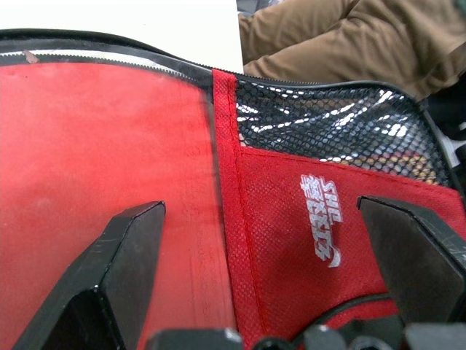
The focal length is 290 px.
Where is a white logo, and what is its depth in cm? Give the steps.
Location: (321, 193)
Endpoints: (316, 177), (335, 266)
Span in the image = √((335 − 316)² + (266 − 177)²) = 91 px
Actual span ≈ 3.9 cm
Distance from the camera = focal length × actual span / span in the image = 290 × 3.9 / 91 = 12.4 cm
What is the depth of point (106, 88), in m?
0.133
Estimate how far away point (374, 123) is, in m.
0.153
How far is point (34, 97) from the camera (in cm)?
12.1
